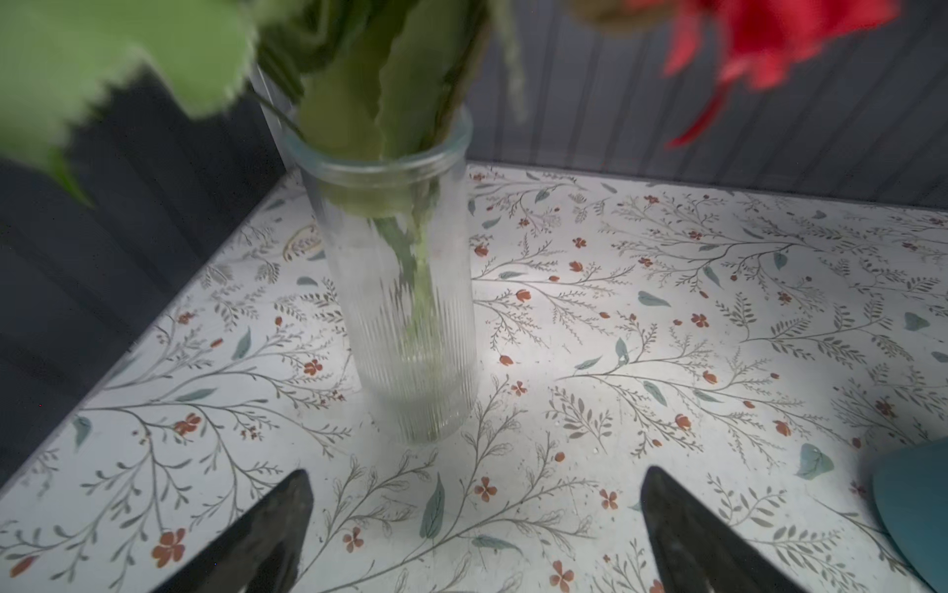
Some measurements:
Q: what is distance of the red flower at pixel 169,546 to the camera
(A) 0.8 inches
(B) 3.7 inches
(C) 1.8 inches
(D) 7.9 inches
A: D
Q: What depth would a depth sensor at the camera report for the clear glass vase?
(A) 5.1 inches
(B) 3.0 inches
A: A
